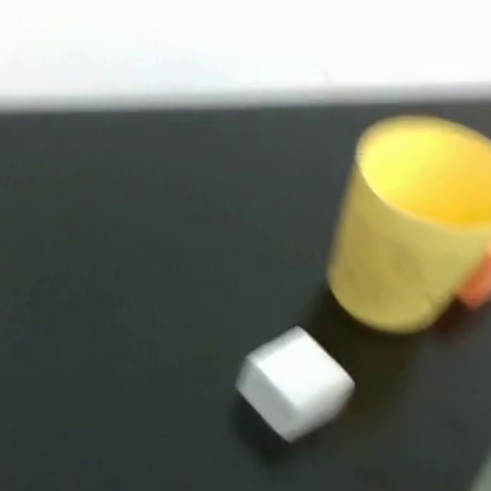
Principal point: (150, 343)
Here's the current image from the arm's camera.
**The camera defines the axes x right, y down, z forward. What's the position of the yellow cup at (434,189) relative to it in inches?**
(5.6, -3.1, 17.3)

